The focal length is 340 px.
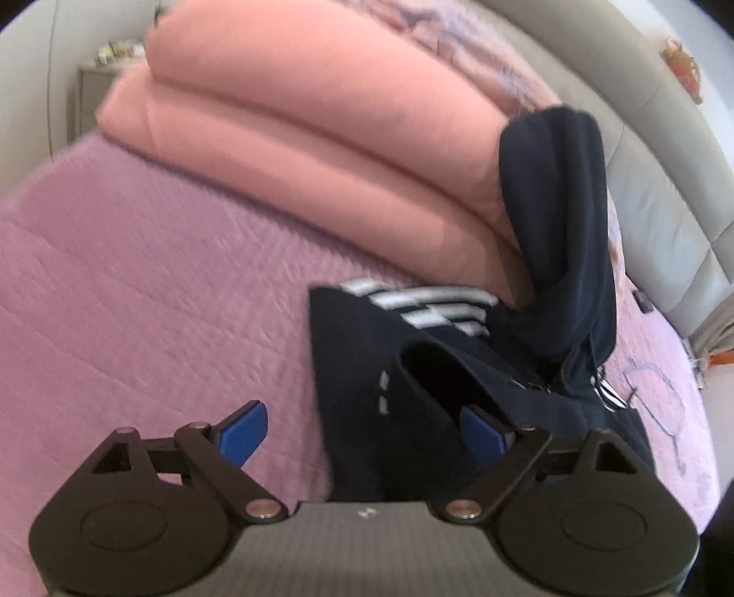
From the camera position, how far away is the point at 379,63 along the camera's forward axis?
243mm

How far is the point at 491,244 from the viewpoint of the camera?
0.324 meters

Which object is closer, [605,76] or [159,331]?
[159,331]

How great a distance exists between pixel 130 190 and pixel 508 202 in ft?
1.144

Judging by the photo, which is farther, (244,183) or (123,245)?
(244,183)

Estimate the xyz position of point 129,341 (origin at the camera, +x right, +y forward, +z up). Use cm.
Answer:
(-15.4, 18.4, -1.5)

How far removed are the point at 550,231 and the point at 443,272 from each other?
115 mm

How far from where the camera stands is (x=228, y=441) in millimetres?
93

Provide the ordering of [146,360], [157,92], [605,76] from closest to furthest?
[146,360]
[157,92]
[605,76]

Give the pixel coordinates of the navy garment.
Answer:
(367,368)

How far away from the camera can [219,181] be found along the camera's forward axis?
29.1 centimetres

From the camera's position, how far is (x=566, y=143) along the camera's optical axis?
28.1 centimetres

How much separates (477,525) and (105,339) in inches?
9.02

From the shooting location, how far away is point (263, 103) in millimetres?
257

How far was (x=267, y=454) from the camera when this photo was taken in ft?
0.623

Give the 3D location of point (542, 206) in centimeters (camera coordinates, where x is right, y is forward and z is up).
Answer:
(16.6, 27.0, 10.3)

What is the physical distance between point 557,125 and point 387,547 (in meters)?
0.412

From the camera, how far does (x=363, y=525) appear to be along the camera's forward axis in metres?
0.054
